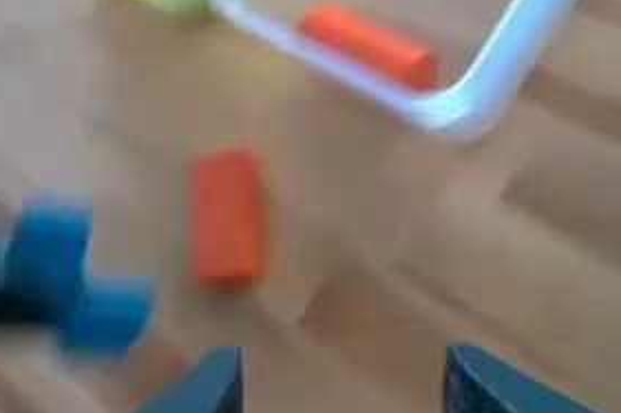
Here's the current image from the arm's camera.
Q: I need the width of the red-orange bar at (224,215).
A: ~3.7 cm
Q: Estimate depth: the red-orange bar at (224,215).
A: ~33.5 cm
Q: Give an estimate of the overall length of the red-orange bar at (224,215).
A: ~6.6 cm
